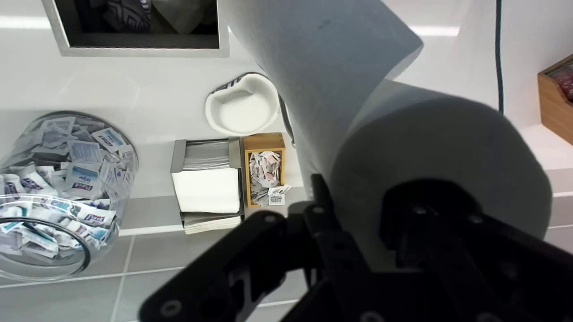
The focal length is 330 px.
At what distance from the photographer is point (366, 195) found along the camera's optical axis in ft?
0.456

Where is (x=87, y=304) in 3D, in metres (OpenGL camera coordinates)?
(-0.374, -0.264, -0.611)

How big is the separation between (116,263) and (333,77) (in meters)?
0.689

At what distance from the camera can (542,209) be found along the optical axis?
0.143 meters

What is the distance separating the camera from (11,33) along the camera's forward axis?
535 millimetres

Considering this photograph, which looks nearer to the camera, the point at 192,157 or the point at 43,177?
the point at 43,177

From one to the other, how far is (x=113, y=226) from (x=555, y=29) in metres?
0.979

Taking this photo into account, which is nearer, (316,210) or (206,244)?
(316,210)

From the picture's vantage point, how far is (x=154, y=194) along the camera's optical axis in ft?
2.612

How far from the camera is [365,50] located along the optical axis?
158mm

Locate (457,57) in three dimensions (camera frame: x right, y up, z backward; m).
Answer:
(0.364, 0.226, -0.707)

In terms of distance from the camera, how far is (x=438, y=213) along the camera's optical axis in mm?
136

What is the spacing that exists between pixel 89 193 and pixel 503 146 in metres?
0.583

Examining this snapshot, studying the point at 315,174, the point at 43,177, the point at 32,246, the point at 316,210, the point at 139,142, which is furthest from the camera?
the point at 139,142

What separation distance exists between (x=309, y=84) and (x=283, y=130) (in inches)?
22.89

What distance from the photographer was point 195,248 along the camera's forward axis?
720 millimetres

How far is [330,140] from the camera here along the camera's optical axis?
0.146 metres

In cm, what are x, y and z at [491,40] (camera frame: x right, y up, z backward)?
(43.0, 25.8, -69.5)

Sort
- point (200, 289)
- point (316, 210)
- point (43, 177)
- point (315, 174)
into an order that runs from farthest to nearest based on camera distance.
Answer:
point (43, 177)
point (315, 174)
point (316, 210)
point (200, 289)

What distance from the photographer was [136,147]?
0.708 metres

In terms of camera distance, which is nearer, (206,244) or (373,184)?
(373,184)

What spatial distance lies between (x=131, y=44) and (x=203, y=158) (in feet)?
0.804

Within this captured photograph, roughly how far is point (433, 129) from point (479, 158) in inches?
0.94
